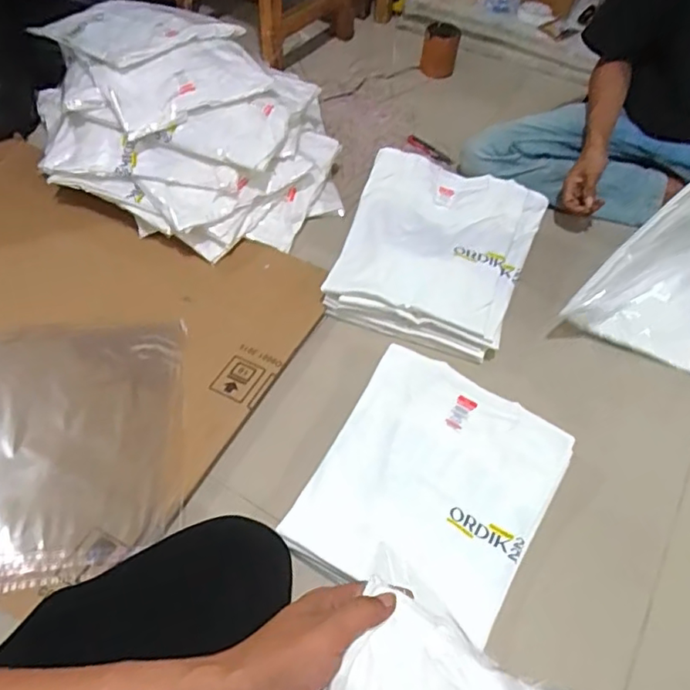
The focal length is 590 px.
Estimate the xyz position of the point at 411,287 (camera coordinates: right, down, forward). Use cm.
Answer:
(10.5, -9.0, 92.9)

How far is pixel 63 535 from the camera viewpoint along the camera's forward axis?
2.463 feet

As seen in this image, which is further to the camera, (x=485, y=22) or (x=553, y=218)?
(x=485, y=22)

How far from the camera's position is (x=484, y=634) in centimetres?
70.3

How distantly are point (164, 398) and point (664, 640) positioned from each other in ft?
2.417

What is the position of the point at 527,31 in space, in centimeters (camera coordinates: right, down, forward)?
(45.2, -77.7, 146.4)

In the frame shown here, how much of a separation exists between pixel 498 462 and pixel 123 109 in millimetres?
844

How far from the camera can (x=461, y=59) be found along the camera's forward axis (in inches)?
59.29

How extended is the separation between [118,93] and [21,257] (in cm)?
32.6

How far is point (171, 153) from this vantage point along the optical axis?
40.04 inches

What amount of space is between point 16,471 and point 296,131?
720 mm

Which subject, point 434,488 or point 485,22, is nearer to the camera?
point 434,488

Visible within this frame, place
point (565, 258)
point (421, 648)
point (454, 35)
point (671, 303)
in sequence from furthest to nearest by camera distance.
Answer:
point (454, 35) > point (565, 258) > point (671, 303) > point (421, 648)

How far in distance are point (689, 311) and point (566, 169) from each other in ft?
1.173

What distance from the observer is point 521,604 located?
765mm

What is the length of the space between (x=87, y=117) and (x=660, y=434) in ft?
3.494

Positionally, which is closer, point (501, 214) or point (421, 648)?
point (421, 648)

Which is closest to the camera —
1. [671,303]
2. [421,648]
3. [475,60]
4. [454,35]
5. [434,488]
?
[421,648]

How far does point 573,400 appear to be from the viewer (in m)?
0.930

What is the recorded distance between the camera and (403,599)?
0.461m

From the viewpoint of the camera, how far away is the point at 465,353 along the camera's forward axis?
951mm

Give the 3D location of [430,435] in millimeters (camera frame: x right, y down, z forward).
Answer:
(119, 127, 826)

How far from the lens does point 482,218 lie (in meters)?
1.019
